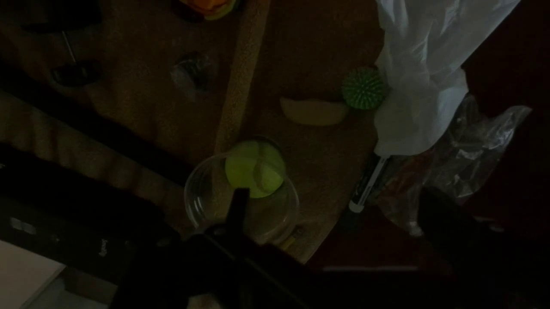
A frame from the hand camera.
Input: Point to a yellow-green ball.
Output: x=254, y=169
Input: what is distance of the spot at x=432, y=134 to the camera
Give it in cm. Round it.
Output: I'd say 27 centimeters.
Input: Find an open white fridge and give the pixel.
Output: I'd need a view that shows the open white fridge, and this one doesn't.
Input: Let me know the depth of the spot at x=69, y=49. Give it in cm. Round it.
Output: The spot at x=69, y=49 sits about 31 centimeters away.
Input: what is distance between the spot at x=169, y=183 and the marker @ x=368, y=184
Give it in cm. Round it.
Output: Around 23 centimeters, point to point.
